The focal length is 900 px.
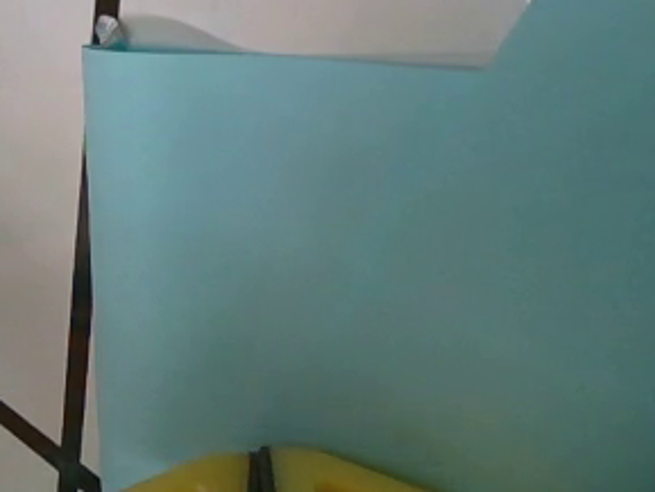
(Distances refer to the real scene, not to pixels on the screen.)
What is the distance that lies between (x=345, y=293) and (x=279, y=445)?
20 millimetres

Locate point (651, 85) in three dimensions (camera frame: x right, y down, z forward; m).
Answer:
(0.023, -0.012, 0.065)

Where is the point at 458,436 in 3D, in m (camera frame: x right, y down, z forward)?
(0.011, 0.017, 0.082)

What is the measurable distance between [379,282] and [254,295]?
0.051 feet

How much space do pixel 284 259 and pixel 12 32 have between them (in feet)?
0.154

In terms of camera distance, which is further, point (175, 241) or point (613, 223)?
point (175, 241)

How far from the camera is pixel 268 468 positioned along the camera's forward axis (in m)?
0.085

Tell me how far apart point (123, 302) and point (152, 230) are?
0.037 ft

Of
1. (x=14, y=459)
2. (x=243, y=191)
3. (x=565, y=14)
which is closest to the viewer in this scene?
(x=565, y=14)

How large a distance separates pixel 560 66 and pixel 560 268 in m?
0.016

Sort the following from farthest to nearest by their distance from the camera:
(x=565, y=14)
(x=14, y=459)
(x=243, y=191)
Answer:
(x=14, y=459) → (x=243, y=191) → (x=565, y=14)

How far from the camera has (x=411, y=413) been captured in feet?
0.278

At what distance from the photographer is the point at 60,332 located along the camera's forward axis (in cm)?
11.4

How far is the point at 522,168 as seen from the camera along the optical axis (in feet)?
0.238

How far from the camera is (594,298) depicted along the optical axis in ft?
0.236

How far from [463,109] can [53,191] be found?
0.185 ft

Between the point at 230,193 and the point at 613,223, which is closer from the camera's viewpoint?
the point at 613,223

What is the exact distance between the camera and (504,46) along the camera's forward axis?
71 mm

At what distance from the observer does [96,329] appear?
109 millimetres

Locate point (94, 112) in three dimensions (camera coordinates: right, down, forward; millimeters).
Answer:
(-27, -15, 100)

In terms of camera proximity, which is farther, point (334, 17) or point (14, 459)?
point (14, 459)

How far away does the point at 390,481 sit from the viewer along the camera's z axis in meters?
0.084

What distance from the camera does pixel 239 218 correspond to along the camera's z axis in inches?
3.59
